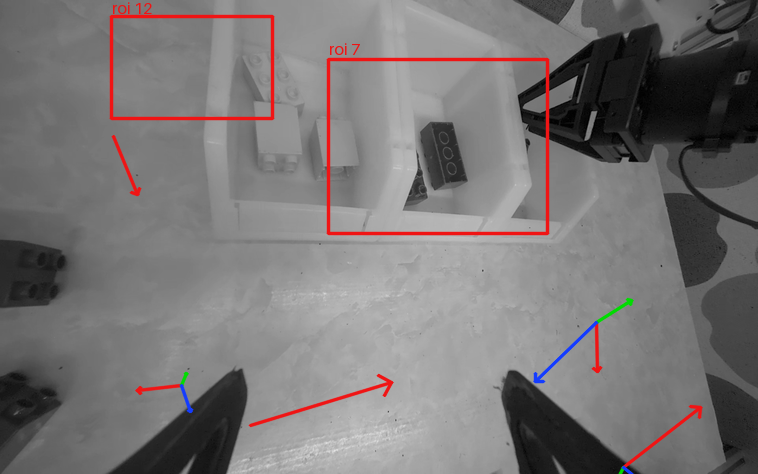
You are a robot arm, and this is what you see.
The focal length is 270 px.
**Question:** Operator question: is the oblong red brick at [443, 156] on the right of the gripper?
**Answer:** yes

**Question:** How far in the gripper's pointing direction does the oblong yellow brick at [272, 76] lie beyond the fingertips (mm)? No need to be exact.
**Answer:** 190 mm

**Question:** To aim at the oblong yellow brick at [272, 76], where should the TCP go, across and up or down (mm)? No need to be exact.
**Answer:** 80 mm left, 97 mm up

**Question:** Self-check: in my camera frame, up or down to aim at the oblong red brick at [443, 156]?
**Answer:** up

